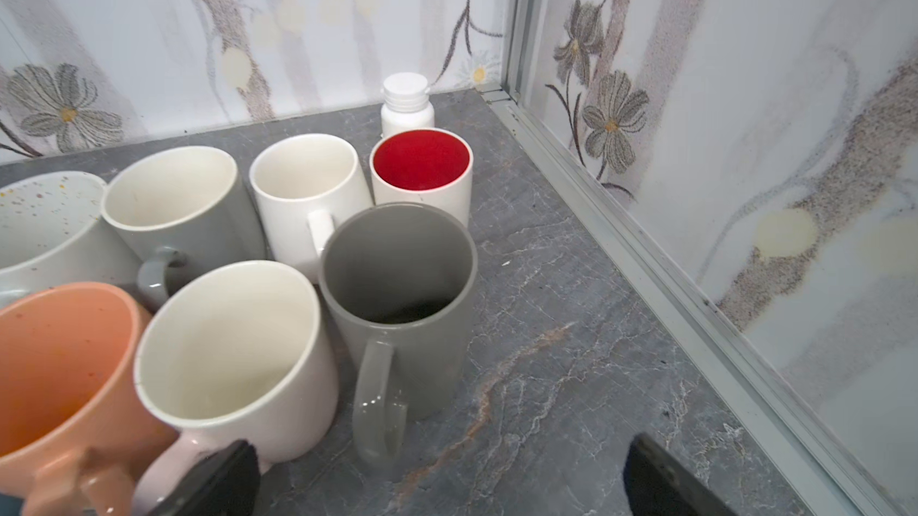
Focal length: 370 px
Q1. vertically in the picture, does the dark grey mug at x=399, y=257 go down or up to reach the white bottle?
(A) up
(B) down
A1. (A) up

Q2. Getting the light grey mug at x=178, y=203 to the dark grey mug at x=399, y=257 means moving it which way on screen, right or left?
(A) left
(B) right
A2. (B) right

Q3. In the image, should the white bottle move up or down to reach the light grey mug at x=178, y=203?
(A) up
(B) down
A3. (B) down

